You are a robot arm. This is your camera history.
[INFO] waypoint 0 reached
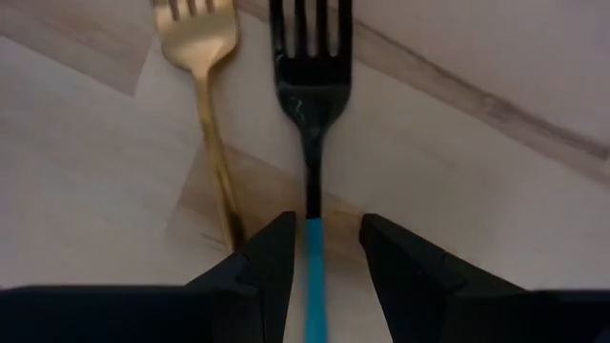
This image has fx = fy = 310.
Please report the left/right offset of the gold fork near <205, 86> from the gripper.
That's 42 millimeters to the left.
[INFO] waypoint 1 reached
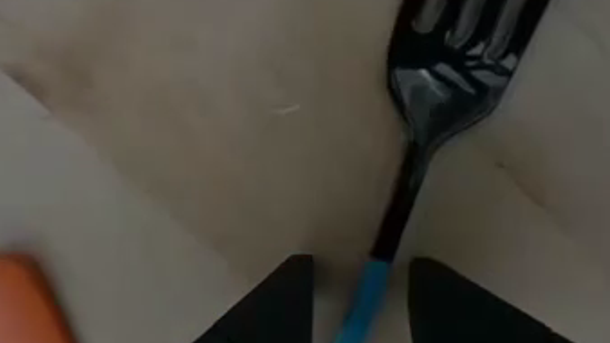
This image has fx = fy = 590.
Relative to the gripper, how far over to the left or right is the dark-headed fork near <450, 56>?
It comes to 12 millimeters to the right.
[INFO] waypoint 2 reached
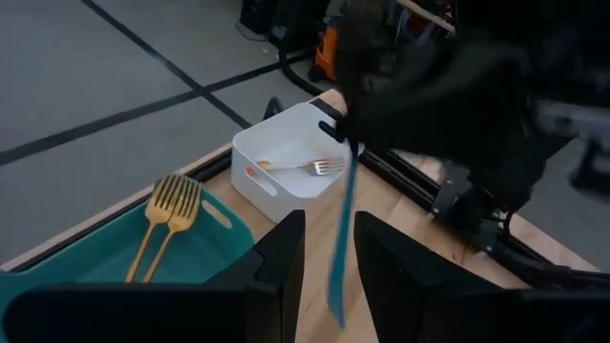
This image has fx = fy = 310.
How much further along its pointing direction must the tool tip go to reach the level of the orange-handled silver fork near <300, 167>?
About 413 millimeters.
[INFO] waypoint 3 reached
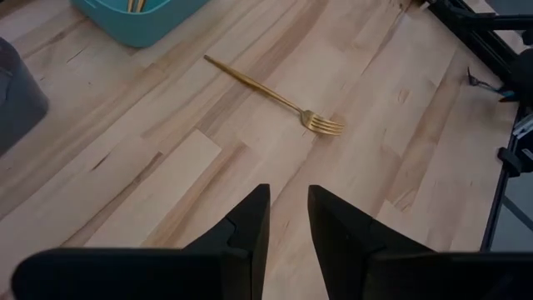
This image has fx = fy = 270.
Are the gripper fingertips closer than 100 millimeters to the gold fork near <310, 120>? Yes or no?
No
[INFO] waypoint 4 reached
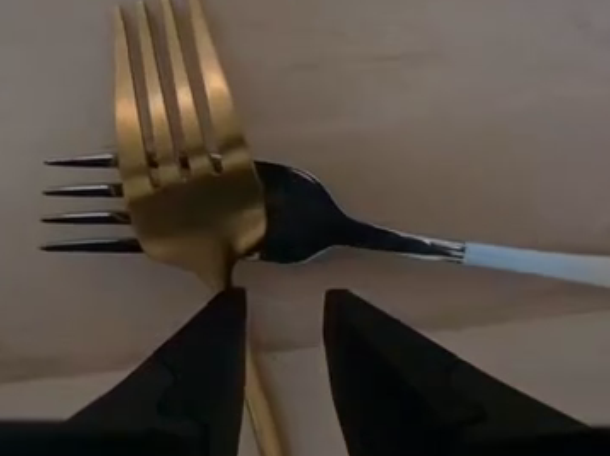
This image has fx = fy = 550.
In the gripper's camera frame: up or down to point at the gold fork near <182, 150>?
Move up in the image.
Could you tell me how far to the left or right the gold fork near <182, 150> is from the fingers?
Looks like 21 millimeters to the left.
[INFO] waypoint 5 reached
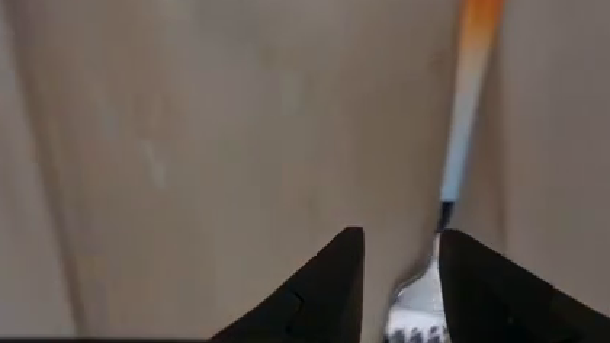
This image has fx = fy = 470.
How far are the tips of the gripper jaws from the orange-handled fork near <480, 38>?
Around 68 millimeters, I'd say.
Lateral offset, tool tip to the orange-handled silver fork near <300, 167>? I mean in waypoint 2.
Approximately 22 millimeters to the left.
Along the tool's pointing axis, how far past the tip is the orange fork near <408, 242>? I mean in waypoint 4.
12 millimeters from the fingertips.
